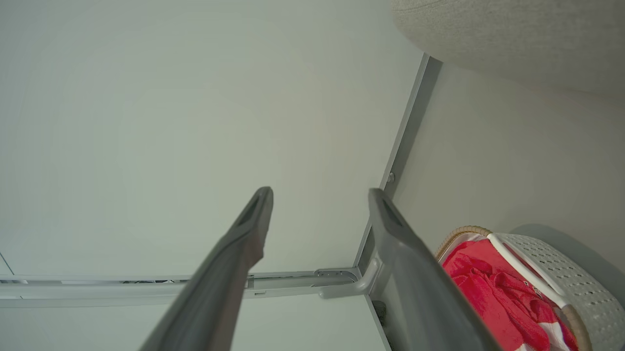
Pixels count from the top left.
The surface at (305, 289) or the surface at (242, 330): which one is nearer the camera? the surface at (242, 330)
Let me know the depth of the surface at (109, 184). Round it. 0.62 meters
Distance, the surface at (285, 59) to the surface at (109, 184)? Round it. 0.56 meters
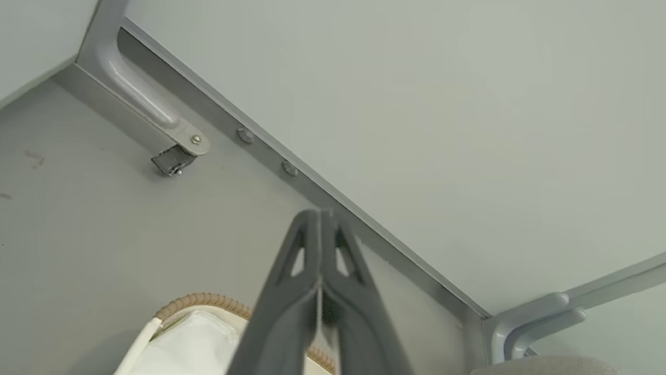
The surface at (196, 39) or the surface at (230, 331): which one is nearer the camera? the surface at (230, 331)
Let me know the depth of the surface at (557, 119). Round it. 0.64 meters
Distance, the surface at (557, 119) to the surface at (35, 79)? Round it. 0.71 meters
